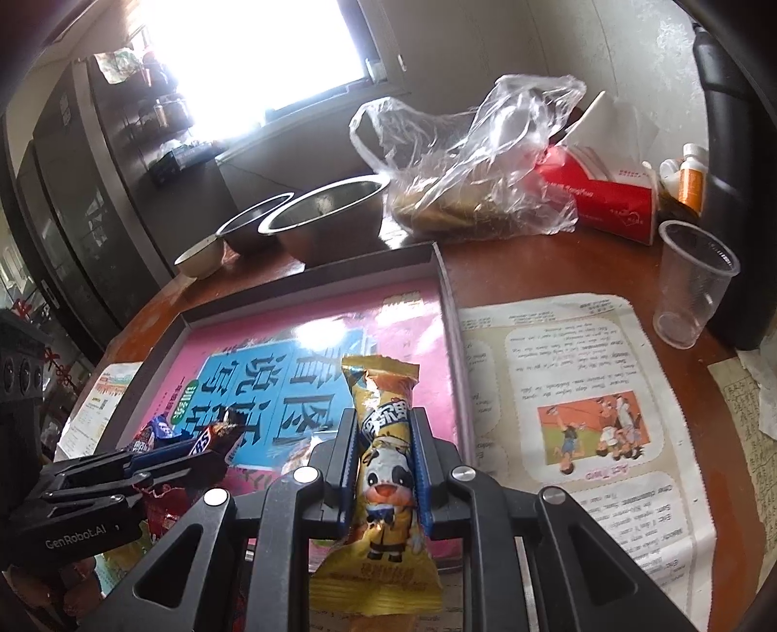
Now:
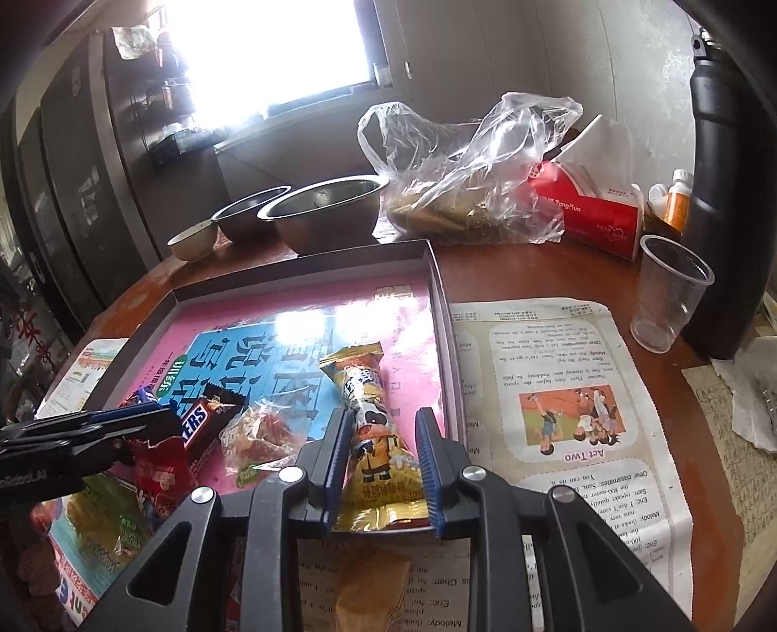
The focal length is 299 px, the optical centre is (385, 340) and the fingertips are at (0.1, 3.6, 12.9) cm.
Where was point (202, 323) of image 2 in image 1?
[212, 345]
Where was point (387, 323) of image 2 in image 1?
[397, 335]
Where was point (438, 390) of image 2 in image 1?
[451, 410]
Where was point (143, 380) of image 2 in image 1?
[158, 408]
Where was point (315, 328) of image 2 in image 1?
[323, 346]
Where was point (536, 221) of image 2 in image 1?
[547, 211]
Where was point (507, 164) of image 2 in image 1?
[511, 154]
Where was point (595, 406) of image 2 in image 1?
[618, 416]
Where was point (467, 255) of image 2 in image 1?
[478, 252]
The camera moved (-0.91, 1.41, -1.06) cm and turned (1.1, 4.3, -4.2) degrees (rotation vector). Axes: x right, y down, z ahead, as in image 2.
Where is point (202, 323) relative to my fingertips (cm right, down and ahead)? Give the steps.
In image 1: (212, 345)
Lens distortion: too large to triangulate
Depth by eye ≈ 26.9 cm
Right of the camera ≈ -19.0 cm
Down from the camera ≈ -1.7 cm
From the fingertips = (right, down, depth) - fingertips = (-19.0, -1.7, 26.9) - (0.1, 3.6, 12.9) = (-19.1, -5.3, 14.0) cm
Is that point where the fingertips would close? no
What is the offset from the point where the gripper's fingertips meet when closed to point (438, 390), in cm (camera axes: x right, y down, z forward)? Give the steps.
In image 1: (451, 410)
Lens distortion: small
With the camera's turn undone = (451, 410) rotated by (-1.1, -4.3, 4.2) degrees = (423, 419)
Parallax in y = 419 - 390 = 29 px
Pixels from centre = 419 - 340 = 79 px
Depth = (focal length · move down - pixels from centre · move ahead) / parallax = (299 · 1.41 - 79 · (-1.06)) / 29 = (421.59 - (-83.74)) / 29 = 505.33 / 29 = 17.4 cm
Right of the camera = (x - centre x) · depth / focal length = (438 - 385) · 17.4 / 299 = 3.1 cm
Down from the camera = (y - centre y) · depth / focal length = (390 - 340) · 17.4 / 299 = 2.9 cm
From the fingertips = (right, down, depth) - fingertips = (3.1, 2.9, 17.4) - (0.1, 3.6, 12.9) = (3.0, -0.7, 4.5) cm
Is that point where the fingertips would close? no
